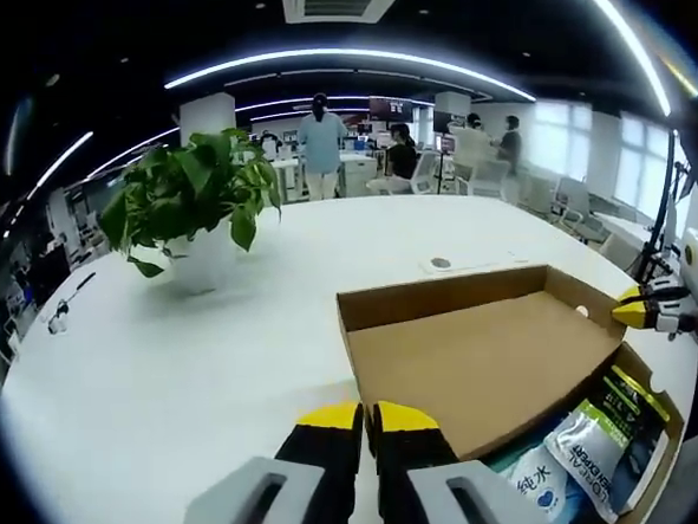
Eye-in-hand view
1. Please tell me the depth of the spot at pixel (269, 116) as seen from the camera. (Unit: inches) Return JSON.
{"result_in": 210.6}
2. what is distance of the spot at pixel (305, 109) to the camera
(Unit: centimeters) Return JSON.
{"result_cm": 543.3}
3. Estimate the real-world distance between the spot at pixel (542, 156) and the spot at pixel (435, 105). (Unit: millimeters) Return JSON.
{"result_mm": 2907}
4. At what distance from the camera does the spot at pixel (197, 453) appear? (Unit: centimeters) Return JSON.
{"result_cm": 16.2}
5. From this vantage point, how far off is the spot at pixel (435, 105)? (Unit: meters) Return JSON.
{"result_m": 5.043}
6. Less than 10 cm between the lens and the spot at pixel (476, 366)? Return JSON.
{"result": false}
